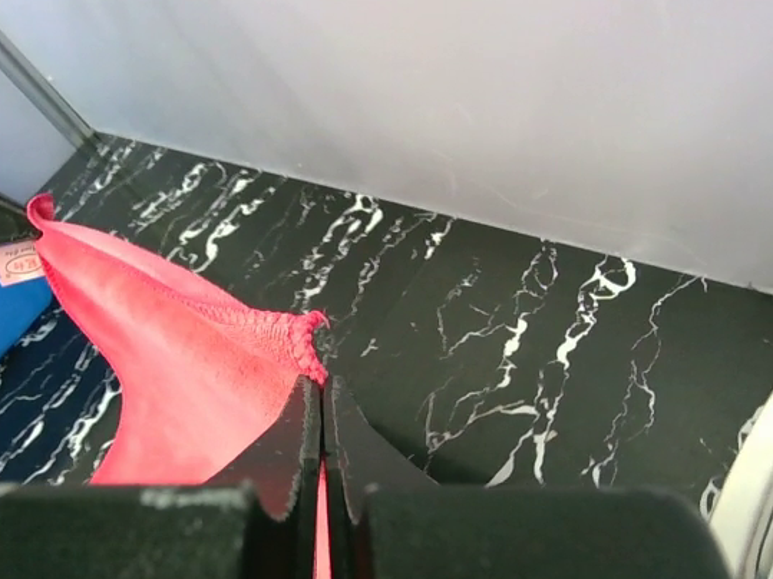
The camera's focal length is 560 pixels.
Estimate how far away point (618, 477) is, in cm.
30.7
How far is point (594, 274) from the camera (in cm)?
37.9
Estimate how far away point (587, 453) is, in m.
0.320
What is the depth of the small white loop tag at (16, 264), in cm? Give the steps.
Actual span ≈ 2.5 cm
Endpoints: (11, 244), (21, 282)
Span in the image = √((21 - 11)² + (282 - 244)²) = 39 px
Distance from the camera = focal length × actual span / span in the image = 560 × 2.5 / 39 = 35.9 cm
